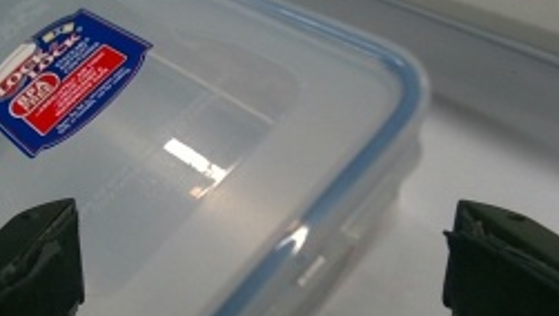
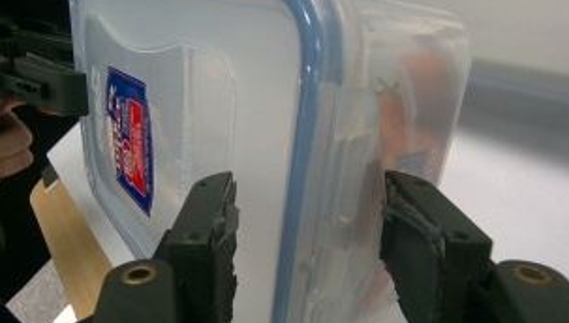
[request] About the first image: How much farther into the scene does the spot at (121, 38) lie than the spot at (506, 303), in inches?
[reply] It's 3.0 inches farther away.
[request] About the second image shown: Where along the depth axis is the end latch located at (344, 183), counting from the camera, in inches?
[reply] Maybe 3.6 inches.
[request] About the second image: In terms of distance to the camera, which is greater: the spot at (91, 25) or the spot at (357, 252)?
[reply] The spot at (91, 25), it's more distant.
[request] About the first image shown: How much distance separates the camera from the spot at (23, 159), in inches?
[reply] Around 5.4 inches.
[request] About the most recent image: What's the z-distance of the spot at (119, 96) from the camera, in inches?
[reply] It's 7.9 inches away.
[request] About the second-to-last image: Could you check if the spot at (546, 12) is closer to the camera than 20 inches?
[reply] yes
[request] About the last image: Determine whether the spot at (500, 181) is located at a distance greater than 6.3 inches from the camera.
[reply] yes
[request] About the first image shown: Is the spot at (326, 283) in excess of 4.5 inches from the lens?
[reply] yes
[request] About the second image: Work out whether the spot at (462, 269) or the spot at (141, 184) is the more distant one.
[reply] The spot at (141, 184), it's more distant.
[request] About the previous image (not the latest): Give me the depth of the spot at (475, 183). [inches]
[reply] 7.2 inches or so.
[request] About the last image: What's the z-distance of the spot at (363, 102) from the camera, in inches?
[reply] Roughly 3.4 inches.
